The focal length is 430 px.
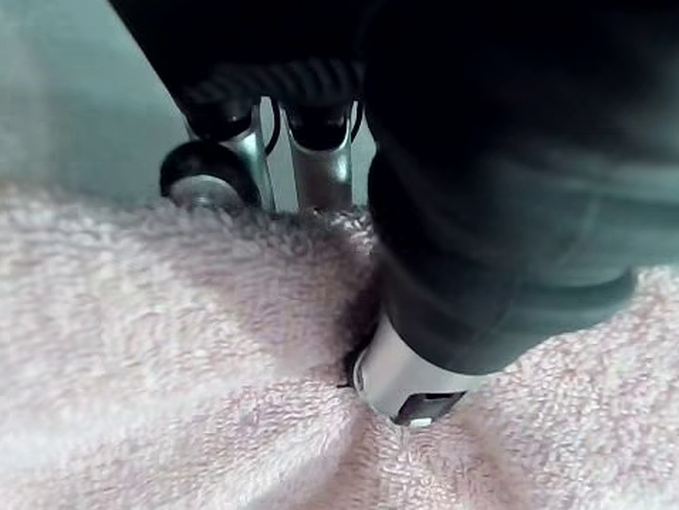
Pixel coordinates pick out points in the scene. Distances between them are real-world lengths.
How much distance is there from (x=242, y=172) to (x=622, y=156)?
0.099m

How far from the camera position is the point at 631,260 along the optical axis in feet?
0.194

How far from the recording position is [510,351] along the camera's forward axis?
7.5 cm

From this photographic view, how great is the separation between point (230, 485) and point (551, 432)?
0.077 meters

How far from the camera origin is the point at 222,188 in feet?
0.405

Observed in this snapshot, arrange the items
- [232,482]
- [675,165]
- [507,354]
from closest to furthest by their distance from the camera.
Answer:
[675,165]
[507,354]
[232,482]

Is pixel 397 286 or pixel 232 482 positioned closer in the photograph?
pixel 397 286

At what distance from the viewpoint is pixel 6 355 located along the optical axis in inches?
4.66

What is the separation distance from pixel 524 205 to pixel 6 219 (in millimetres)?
137

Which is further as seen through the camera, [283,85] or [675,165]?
[283,85]

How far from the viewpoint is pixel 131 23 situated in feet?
0.276

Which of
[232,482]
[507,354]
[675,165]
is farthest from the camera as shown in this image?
[232,482]

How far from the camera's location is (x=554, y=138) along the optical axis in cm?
4.9

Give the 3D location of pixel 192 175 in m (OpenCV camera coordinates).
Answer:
(-0.040, -0.022, 0.127)

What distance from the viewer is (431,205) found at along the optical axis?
0.063 m

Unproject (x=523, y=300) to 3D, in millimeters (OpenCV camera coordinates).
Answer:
(29, 7, 65)

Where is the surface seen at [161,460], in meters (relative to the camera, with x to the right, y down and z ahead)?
(-0.043, 0.051, 0.107)

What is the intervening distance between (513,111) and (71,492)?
130mm

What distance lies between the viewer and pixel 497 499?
96mm

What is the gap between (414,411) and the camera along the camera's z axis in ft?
0.293

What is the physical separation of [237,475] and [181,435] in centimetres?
1.7

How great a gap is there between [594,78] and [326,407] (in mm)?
91
